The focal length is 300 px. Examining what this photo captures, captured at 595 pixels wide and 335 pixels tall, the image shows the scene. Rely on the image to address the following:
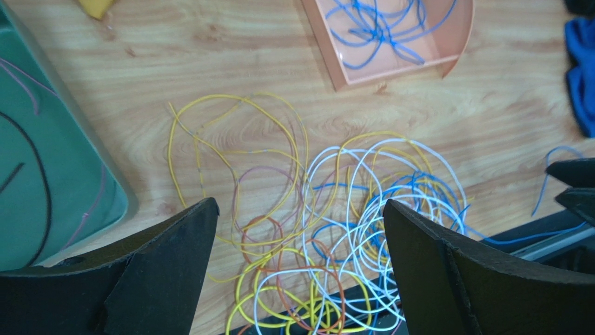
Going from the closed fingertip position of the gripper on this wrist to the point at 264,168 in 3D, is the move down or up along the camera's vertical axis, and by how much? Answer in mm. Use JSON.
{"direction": "up", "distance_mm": 21}

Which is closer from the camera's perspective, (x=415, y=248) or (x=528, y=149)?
(x=415, y=248)

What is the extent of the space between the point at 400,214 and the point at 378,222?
206 mm

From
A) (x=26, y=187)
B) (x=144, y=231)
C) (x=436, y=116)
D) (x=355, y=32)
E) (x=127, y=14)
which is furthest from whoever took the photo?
(x=436, y=116)

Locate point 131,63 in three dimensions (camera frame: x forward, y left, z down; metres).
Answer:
(0.264, 0.150, -0.095)

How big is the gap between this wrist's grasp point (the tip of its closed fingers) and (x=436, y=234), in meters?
0.07

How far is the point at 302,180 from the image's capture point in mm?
304

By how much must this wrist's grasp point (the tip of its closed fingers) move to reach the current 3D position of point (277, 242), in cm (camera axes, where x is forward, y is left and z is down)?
(13.6, 2.2, 4.9)

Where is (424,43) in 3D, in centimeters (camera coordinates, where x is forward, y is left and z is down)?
(38.1, -15.6, -16.2)

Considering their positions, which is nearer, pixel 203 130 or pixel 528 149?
pixel 203 130

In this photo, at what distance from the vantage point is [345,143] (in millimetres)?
323

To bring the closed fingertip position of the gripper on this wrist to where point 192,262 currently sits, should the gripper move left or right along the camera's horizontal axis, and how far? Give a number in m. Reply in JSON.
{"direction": "left", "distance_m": 0.041}

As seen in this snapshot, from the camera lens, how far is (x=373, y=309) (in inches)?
12.19

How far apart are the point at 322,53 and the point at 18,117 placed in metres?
0.27

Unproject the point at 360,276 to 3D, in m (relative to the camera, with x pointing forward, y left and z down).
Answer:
(0.305, -0.059, 0.107)

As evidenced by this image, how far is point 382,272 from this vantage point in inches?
12.46

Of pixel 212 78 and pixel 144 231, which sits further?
pixel 212 78

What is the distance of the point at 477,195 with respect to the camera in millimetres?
384

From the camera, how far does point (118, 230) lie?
0.24 m

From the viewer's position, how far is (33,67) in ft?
0.78

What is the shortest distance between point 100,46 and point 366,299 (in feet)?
1.11

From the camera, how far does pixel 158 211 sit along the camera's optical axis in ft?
0.84

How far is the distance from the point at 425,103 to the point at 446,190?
4.38 inches

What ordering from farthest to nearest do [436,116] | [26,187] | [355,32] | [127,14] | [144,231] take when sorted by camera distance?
[436,116] → [355,32] → [127,14] → [26,187] → [144,231]

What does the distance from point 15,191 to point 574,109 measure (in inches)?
27.77

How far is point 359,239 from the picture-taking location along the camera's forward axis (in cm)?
30.9

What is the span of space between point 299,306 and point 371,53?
0.934 feet
